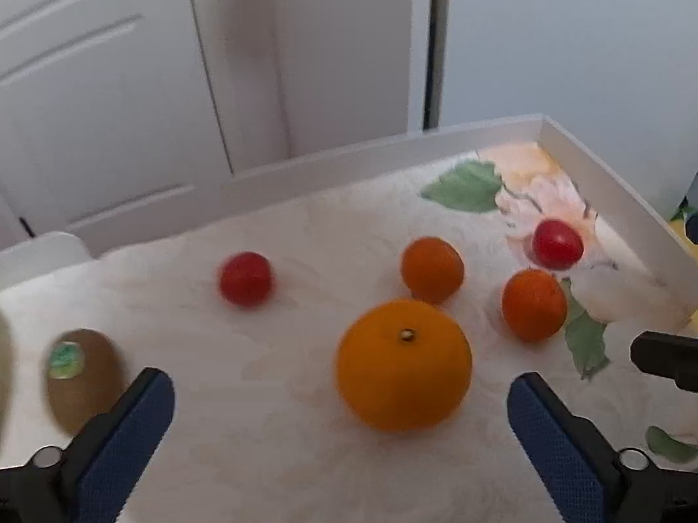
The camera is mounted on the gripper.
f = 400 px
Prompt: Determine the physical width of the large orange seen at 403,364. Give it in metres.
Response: 0.058 m

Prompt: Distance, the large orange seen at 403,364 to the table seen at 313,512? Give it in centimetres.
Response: 7.9 cm

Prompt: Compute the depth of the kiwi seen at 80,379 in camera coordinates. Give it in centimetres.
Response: 15.8 cm

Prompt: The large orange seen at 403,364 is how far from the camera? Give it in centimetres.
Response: 14.9 cm

